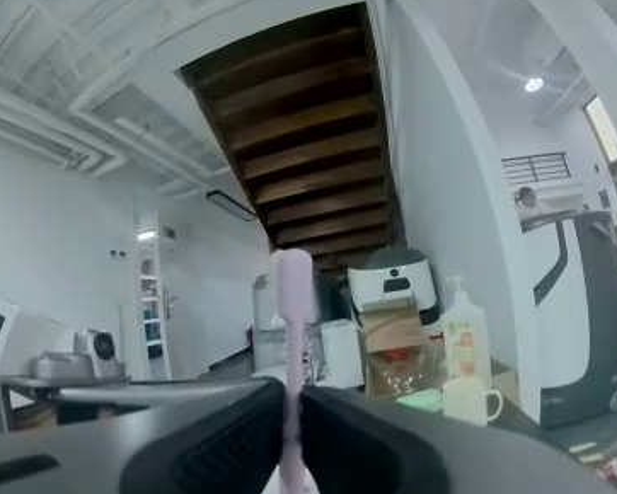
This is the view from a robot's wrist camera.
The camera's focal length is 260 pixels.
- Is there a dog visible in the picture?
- No, there is no dog visible in the picture.
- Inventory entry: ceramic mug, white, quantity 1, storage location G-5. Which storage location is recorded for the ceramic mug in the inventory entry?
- G-5
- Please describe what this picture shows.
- A black two-fingered gripper holds a pale pink, slender object upright in a white-walled room, with a pump bottle, a mug and other items beneath the underside of a staircase.
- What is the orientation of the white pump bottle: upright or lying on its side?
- Upright
- Find the distance between the point at (188, 41) and the camera. Measure in metres.
- 1.15 m
- depth of the cup seen at (467, 402)
Measure in metres.
- 0.38 m
